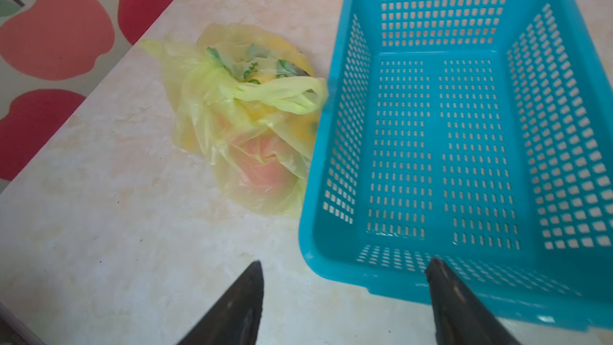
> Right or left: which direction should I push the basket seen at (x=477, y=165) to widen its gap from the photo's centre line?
right
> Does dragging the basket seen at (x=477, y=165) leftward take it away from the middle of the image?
no
